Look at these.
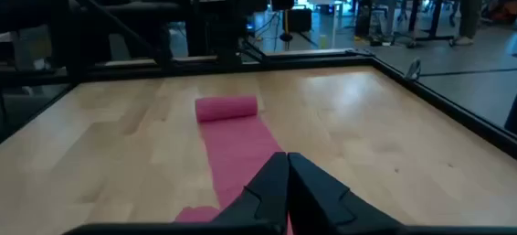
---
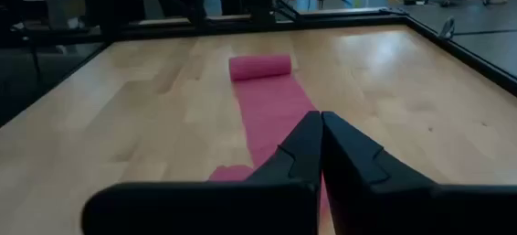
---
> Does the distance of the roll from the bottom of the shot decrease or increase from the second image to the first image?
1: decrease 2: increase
1
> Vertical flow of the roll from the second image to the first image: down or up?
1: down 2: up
1
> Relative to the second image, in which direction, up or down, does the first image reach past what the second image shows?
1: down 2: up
2
